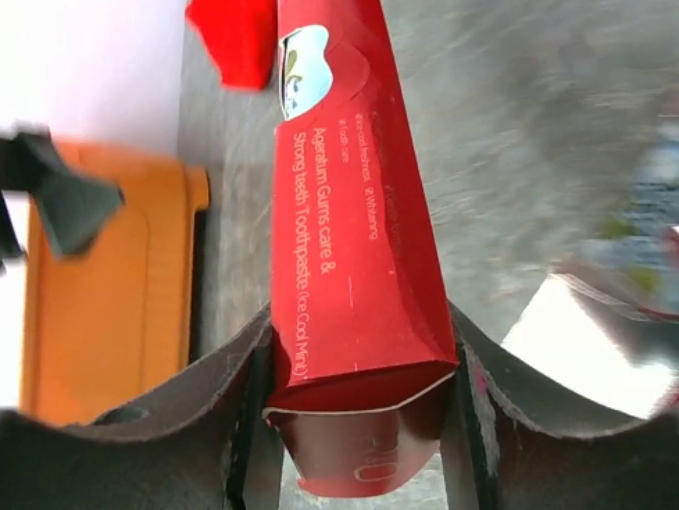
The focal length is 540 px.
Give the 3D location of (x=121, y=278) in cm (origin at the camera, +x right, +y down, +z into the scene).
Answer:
(-22.0, 2.3, 56.3)

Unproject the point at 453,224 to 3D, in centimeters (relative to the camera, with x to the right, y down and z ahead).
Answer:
(5.7, -1.5, 26.9)

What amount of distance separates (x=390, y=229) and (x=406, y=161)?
2.4cm

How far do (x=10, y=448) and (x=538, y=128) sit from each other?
0.226m

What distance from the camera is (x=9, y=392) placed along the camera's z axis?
757 millimetres

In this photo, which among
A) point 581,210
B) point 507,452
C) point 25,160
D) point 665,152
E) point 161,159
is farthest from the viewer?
point 161,159

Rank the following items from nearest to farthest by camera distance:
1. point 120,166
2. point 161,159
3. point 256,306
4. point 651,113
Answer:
point 651,113, point 256,306, point 120,166, point 161,159

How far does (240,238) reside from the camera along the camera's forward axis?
52.8cm

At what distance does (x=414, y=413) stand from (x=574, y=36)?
0.174 metres

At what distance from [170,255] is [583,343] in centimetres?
49.7

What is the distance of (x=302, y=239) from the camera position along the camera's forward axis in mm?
128

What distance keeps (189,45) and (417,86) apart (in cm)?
54.9

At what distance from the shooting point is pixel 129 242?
56.4 cm

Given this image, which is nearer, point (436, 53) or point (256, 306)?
point (436, 53)

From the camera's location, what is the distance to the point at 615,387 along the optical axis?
149 millimetres

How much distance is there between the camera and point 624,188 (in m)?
0.190

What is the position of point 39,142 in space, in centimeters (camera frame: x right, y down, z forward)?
(-20.8, -7.8, 38.3)

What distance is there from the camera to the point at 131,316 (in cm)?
57.0

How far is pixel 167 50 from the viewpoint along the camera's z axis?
0.814 metres

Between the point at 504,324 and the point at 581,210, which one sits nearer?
the point at 581,210

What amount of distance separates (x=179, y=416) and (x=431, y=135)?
0.778 feet

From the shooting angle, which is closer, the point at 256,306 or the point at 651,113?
the point at 651,113

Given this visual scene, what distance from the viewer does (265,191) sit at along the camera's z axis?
481 millimetres
